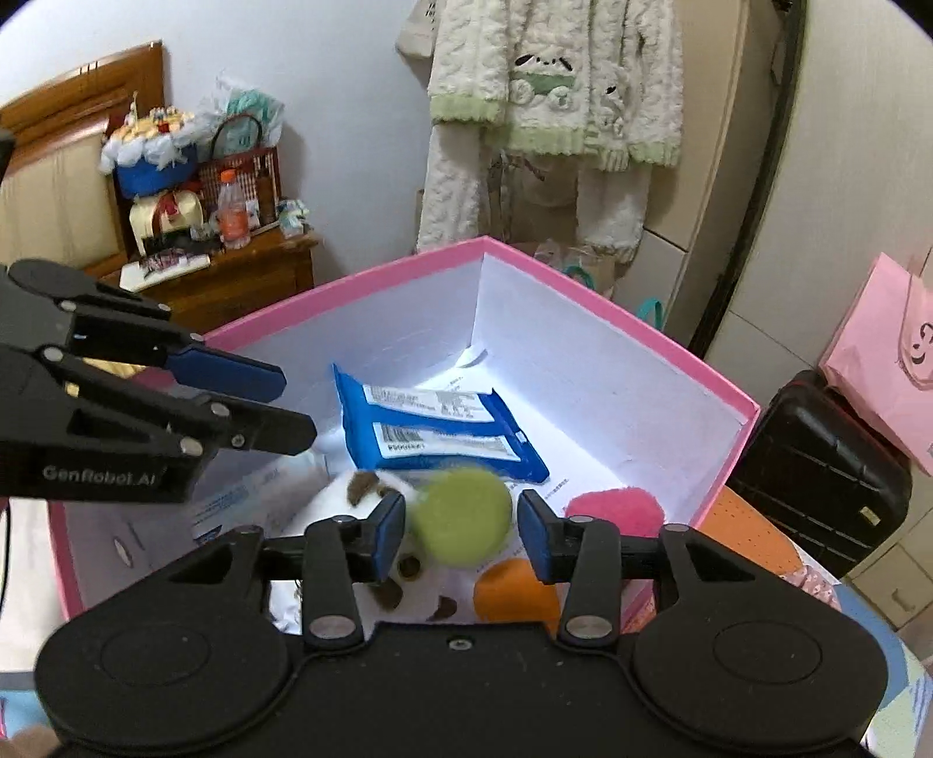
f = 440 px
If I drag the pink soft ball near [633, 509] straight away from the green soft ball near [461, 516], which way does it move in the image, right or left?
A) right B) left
A
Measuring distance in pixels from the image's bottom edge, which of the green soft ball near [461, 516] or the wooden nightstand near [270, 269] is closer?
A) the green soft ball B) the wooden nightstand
A
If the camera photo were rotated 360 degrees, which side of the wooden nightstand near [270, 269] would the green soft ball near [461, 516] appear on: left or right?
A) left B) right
B
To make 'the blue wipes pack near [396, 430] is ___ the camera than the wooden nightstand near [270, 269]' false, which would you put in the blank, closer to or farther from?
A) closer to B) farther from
B
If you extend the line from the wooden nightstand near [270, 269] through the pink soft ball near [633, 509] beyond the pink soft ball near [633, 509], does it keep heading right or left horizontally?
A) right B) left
A
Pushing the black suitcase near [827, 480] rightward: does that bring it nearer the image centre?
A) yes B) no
B
